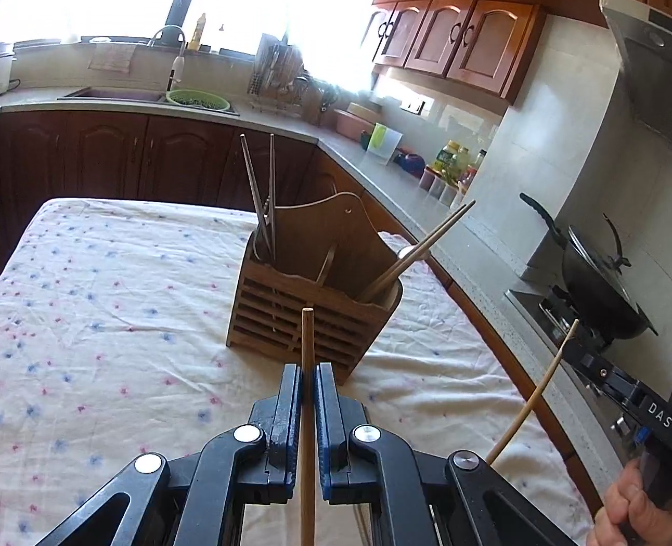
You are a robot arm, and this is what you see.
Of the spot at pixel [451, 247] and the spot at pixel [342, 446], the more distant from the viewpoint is the spot at pixel [451, 247].
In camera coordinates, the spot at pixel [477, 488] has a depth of 2.3 in.
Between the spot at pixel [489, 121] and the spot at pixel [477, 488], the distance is 57.9 in.
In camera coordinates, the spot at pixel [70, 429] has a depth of 6.9 in.
